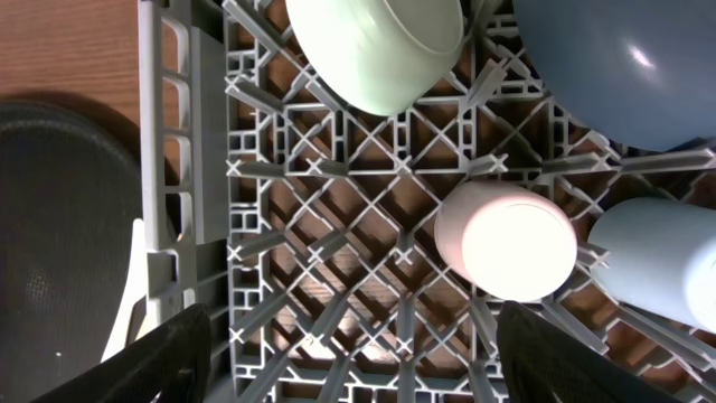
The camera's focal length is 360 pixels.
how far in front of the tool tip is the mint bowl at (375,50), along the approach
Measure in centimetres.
About 13.1 centimetres.
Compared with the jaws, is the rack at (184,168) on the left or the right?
Left.
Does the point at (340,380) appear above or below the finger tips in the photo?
Below.
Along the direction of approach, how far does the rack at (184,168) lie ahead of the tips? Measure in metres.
About 0.179 metres.
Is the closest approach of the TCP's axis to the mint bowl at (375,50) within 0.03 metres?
No.
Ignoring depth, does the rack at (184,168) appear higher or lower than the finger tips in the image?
Higher.
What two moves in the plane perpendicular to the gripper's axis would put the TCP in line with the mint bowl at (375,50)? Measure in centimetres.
Right 1.0 centimetres; up 6.3 centimetres.
